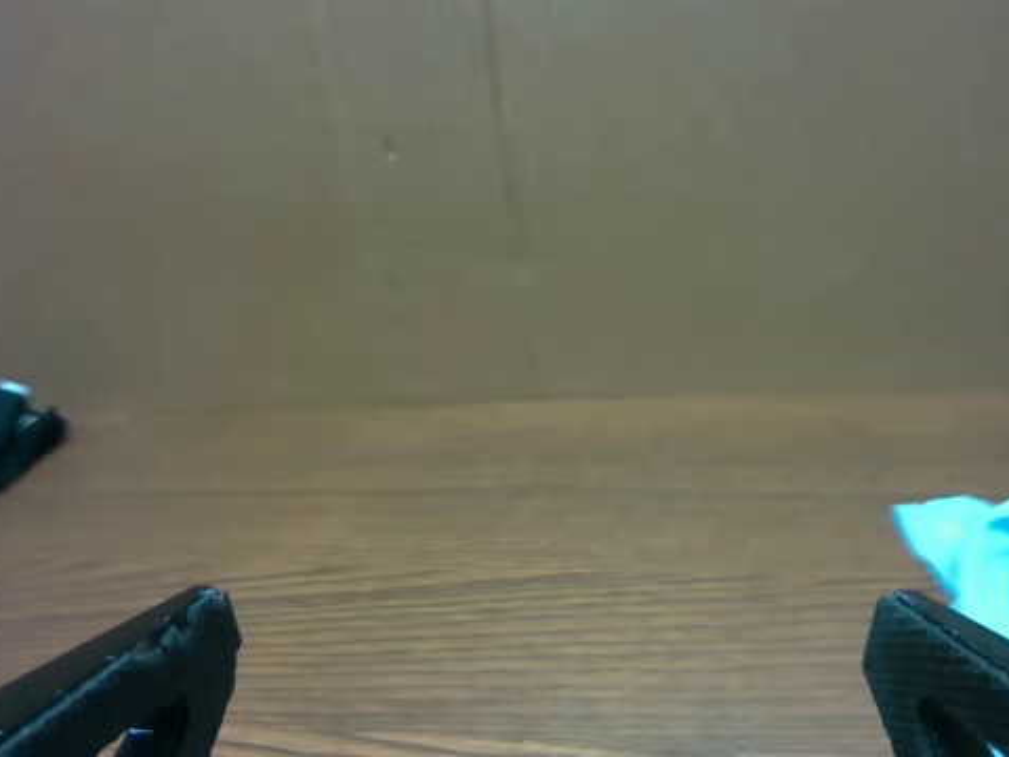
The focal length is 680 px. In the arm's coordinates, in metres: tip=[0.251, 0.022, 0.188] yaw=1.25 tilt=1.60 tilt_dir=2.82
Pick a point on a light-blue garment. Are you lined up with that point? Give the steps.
Light-blue garment: pixel (1007, 554)
Going straight down, the gripper lands: below the picture
Gap right in the picture: about 0.219 m
Gap up in the picture: about 0.213 m
Picture right, in the arm's axes = (cos(yaw), sin(yaw)) = (cos(1.25), sin(1.25)) = (0.315, 0.949)
Picture up, in the arm's axes = (-sin(yaw), cos(yaw)) = (-0.949, 0.315)
Move = gap right * picture right + gap up * picture up = 0.219 * (0.315, 0.949) + 0.213 * (-0.949, 0.315) = (-0.133, 0.275) m
New position = tip + move = (0.251, 0.022) + (-0.133, 0.275) = (0.118, 0.297) m
Distance to move = sqrt((-0.133)^2 + 0.275^2) = 0.305 m
Lined up (within 0.02 m)? 0.305 >= 0.02, so no
